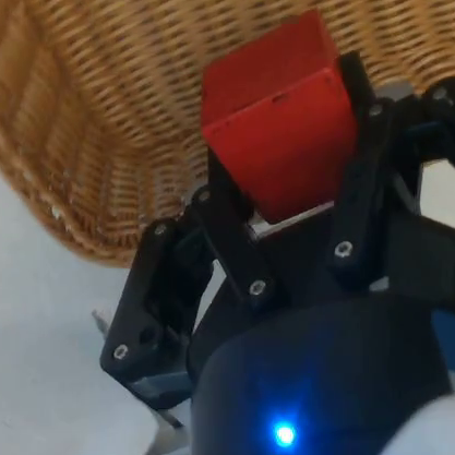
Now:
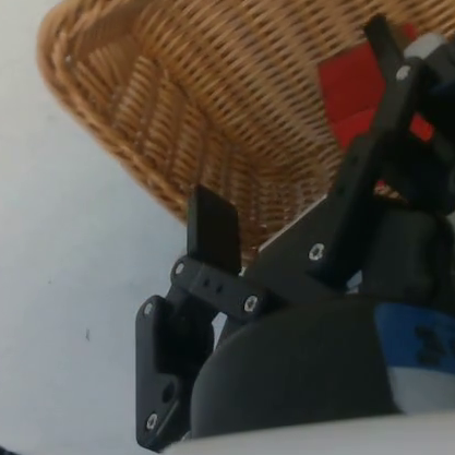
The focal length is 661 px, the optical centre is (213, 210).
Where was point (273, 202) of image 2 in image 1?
[127, 187]
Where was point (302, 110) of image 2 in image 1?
[175, 84]
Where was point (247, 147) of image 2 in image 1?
[104, 118]
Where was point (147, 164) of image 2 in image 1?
out of view
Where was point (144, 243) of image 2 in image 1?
out of view
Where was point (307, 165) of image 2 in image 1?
[169, 150]
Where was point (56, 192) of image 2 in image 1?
out of view
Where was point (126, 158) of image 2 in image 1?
out of view
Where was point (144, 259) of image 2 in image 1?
out of view
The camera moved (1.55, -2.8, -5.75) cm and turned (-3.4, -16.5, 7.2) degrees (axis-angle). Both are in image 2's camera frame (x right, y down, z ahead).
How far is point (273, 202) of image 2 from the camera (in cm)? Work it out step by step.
Same point in image 1: (127, 187)
Lens distortion: small
Corrected for the turn = (127, 187) rotated by (3.4, 16.5, -7.2) degrees = (314, 146)
Parallax in y = 146 - 202 = -56 px
Pixels from centre = 146 - 210 = -64 px
Depth = (focal length × move down - pixels from centre × move ahead) / parallax = (661 × (-2.8) - (-64) × (-5.75)) / (-56) = (-1850.8 - 368) / (-56) = -2218.8 / (-56) = 39.6 cm
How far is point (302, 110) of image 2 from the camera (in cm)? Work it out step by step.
Same point in image 1: (175, 84)
Lens distortion: small
Corrected for the turn = (175, 84) rotated by (3.4, 16.5, -7.2) degrees = (350, 33)
Parallax in y = 33 - 110 = -77 px
Pixels from centre = 33 - 210 = -177 px
Depth = (focal length × move down - pixels from centre × move ahead) / parallax = (661 × (-2.8) - (-177) × (-5.75)) / (-77) = (-1850.8 - 1017.75) / (-77) = -2868.55 / (-77) = 37.3 cm
